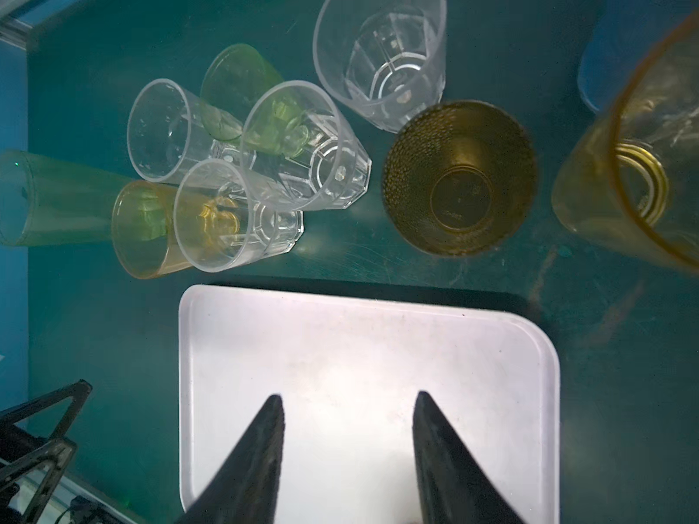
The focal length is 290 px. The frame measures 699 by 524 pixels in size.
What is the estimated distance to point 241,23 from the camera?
313 mm

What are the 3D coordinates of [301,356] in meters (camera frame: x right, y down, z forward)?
(-0.050, 0.089, 0.303)

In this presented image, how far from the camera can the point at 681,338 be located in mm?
197

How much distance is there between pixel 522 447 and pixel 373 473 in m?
0.129

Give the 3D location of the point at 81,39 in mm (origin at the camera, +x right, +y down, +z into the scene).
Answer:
(-420, -324, 429)

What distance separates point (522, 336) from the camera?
0.228 metres

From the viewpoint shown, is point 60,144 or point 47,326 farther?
point 47,326

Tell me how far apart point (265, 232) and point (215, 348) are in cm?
18.2

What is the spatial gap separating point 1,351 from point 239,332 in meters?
0.521

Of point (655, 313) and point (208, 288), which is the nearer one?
point (655, 313)

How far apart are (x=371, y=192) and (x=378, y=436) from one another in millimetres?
209

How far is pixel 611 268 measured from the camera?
20.8 cm

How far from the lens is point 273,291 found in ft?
1.034

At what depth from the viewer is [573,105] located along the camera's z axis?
21.0cm

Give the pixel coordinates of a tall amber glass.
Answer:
(670, 159)

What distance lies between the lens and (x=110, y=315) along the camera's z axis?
16.85 inches

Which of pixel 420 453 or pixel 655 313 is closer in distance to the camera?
pixel 420 453

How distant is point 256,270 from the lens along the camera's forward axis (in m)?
0.323
